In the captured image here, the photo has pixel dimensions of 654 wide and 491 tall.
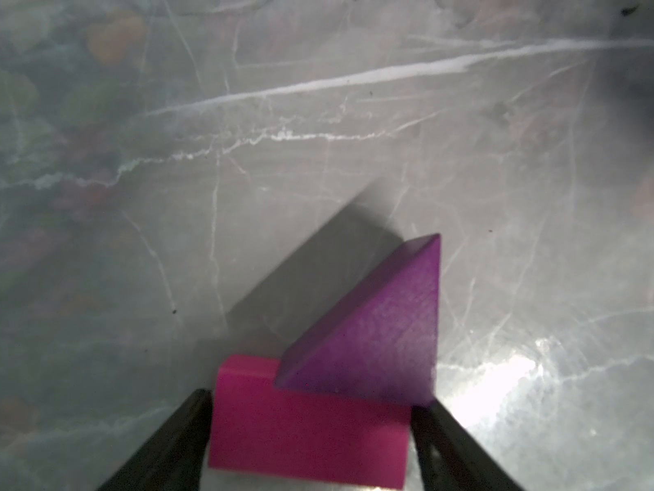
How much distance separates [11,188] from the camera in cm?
10.0

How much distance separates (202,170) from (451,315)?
10.4 cm

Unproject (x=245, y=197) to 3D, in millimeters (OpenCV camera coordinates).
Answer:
(-31, -17, 102)

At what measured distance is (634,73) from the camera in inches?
4.23

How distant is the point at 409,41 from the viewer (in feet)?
0.350

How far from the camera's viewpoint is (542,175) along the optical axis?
104 mm

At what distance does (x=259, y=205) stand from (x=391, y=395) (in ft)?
0.241

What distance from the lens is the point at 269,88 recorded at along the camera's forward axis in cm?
10.4

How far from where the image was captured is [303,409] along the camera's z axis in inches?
3.22

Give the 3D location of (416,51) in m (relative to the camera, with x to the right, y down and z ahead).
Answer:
(0.034, -0.069, 0.106)

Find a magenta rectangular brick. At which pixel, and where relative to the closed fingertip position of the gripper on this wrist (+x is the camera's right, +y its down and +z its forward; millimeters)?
(305,437), offset (-3, 3, -13)

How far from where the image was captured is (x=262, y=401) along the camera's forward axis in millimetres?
82

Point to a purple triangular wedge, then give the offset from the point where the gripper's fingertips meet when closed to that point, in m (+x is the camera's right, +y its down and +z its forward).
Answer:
(370,339), offset (0.015, -0.026, -0.016)

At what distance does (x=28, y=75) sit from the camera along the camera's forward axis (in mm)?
103

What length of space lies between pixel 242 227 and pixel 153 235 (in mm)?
33

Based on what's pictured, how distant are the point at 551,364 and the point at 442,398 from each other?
0.040 meters
